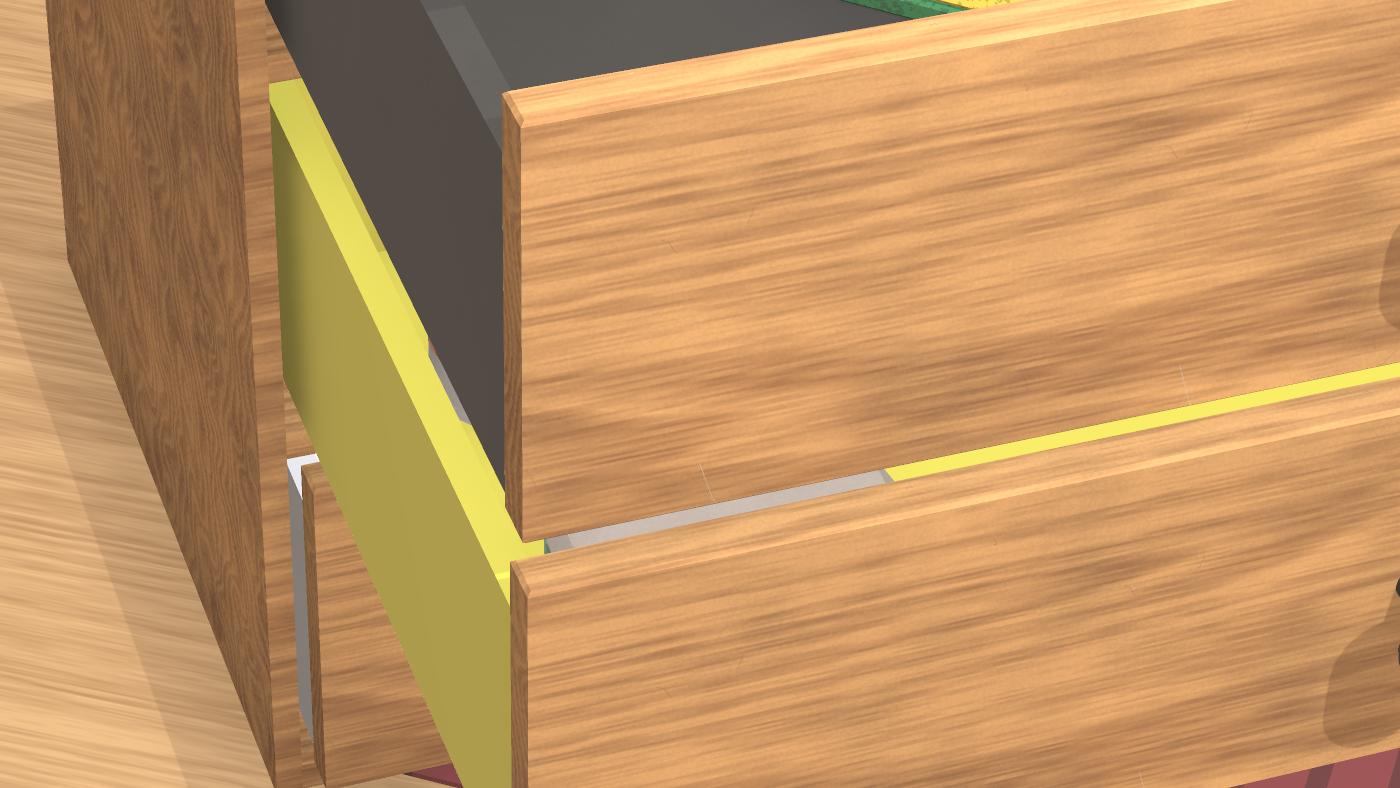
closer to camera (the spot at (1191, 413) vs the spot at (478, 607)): The spot at (478, 607)
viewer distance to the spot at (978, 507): 89.5 centimeters
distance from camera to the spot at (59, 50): 126.2 centimeters
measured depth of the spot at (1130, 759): 95.9 centimeters
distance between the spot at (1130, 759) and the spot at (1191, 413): 14.8 centimeters
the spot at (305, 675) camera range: 114.1 centimeters
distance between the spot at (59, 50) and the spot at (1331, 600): 47.7 centimeters
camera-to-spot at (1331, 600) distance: 95.0 centimeters
